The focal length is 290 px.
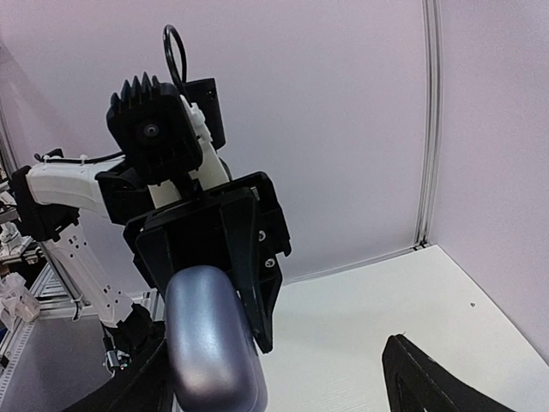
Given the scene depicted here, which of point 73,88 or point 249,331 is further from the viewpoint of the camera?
point 73,88

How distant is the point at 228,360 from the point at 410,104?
2.309 feet

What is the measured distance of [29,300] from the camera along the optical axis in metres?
0.618

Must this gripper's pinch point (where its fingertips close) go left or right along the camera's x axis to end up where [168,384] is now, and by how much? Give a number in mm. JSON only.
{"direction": "left", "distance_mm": 38}

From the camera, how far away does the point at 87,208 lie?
0.964ft

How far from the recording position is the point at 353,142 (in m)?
0.647

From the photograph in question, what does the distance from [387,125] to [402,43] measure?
203mm

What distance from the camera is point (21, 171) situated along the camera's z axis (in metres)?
0.302

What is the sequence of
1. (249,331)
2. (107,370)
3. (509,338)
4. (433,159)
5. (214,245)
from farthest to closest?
(433,159)
(107,370)
(509,338)
(214,245)
(249,331)

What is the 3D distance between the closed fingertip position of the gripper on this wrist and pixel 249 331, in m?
0.017

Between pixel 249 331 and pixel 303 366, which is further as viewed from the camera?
pixel 303 366

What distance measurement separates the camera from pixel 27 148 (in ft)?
1.639

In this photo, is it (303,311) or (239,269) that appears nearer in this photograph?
(239,269)

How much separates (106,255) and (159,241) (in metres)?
0.651

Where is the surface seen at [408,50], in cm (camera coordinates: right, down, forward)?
(30.7, -35.8, 56.4)

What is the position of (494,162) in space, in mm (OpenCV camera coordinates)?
(453, -88, 485)

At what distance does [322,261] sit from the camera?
0.785 m

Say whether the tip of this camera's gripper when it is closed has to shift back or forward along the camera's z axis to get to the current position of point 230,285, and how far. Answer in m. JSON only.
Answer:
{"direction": "forward", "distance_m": 0.019}

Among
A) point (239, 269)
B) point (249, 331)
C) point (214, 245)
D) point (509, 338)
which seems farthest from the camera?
point (509, 338)

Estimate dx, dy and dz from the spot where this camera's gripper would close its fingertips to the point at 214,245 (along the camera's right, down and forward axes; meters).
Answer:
(-0.038, -0.028, 0.082)

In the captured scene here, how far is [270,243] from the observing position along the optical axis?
0.180 m

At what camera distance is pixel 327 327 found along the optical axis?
0.576 m

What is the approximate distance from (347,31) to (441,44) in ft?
0.775

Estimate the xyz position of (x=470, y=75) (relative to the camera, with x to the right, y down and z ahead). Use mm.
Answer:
(415, -275, 486)

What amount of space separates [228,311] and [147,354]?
0.109ft

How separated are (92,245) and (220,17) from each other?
0.615 m

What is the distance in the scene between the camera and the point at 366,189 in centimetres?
70.9
